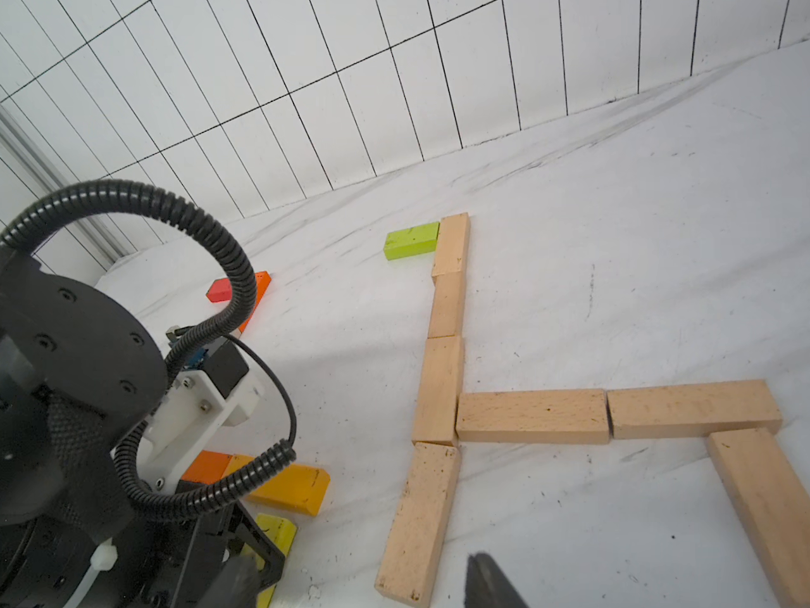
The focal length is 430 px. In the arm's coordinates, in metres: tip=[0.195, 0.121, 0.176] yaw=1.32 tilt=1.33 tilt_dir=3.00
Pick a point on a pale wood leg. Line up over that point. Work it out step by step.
Pale wood leg: at (416, 526)
Where the gripper would land: below the image
Error right in the image ≈ -0.029 m
Error up in the image ≈ 0.082 m
Image right, in the arm's axes = (cos(yaw), sin(yaw)) = (cos(1.32), sin(1.32)) = (0.248, 0.969)
Image up, in the arm's axes = (-sin(yaw), cos(yaw)) = (-0.969, 0.248)
Move = error right * image right + error up * image up = -0.029 * (0.248, 0.969) + 0.082 * (-0.969, 0.248) = (-0.087, -0.008) m
Goal = tip + move = (0.195, 0.121) + (-0.087, -0.008) = (0.108, 0.113) m
Distance to move = sqrt((-0.087)^2 + (-0.008)^2) = 0.087 m
Lined up before moving (within 0.02 m)? 0.087 >= 0.02, so no
